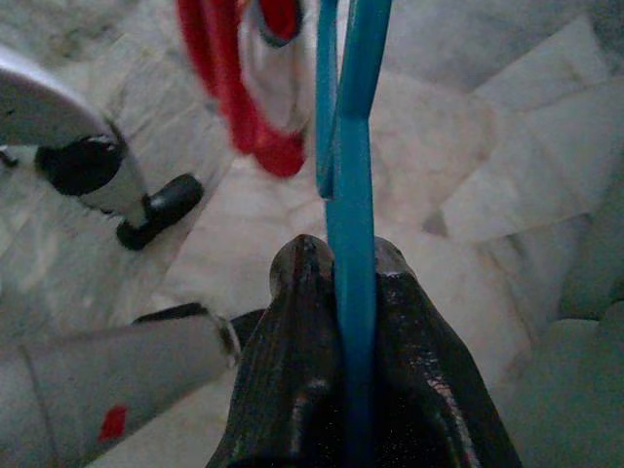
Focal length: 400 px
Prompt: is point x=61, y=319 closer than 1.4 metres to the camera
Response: yes

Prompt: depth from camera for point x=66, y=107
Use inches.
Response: 14.0

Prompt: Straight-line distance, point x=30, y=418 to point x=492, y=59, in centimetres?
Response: 87.6

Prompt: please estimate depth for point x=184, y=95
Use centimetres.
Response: 76.2

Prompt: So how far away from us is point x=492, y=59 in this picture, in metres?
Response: 0.769

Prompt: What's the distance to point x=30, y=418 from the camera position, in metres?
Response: 0.197

